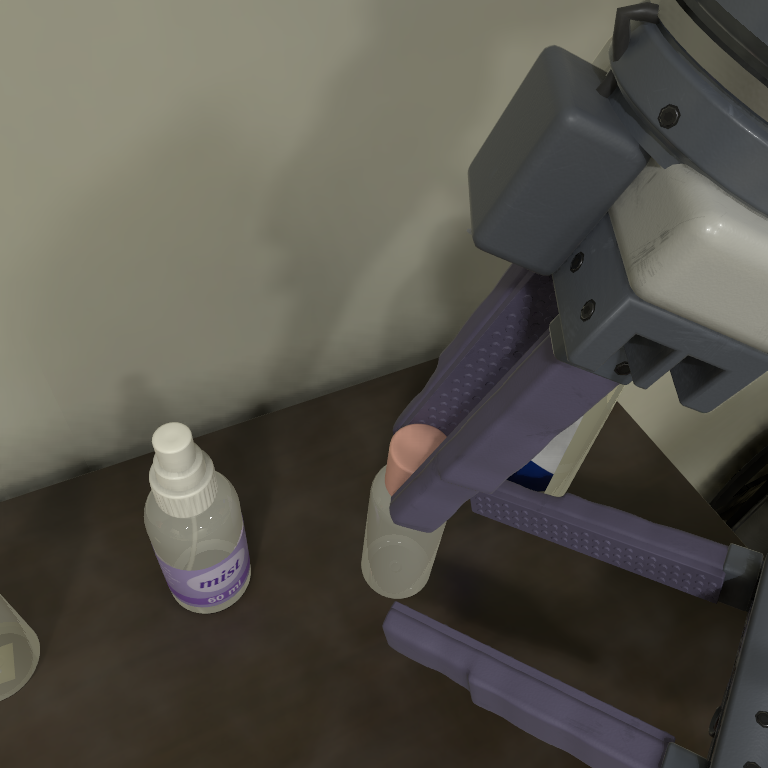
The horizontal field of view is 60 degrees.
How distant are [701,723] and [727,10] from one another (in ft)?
0.953

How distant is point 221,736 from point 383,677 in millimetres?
71

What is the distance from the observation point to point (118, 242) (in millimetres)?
269

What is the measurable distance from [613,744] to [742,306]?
0.469 ft

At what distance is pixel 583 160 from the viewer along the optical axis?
0.422 feet

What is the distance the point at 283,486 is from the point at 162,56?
208 mm

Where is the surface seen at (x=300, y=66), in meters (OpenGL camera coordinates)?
(-0.031, 0.119, -0.250)

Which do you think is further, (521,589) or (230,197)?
(521,589)

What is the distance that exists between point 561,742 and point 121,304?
24.0cm

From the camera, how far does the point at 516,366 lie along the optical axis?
0.586 feet

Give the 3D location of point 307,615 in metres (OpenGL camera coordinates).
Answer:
(-0.035, -0.107, -0.307)

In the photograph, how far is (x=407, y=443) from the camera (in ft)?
0.764

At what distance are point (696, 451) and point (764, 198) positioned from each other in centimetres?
85.8

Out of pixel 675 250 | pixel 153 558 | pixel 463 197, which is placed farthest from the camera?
pixel 463 197

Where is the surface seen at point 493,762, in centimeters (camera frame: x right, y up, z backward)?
(4.5, -15.6, -27.4)

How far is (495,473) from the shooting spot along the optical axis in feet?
0.645

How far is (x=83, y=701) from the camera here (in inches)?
10.88

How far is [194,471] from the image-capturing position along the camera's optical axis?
234mm

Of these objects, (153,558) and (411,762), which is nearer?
(411,762)

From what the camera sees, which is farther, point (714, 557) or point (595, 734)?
point (714, 557)

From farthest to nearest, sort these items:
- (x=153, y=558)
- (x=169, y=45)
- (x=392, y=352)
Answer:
(x=392, y=352)
(x=153, y=558)
(x=169, y=45)

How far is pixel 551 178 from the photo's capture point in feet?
0.433

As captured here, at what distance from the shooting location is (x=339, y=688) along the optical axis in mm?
288
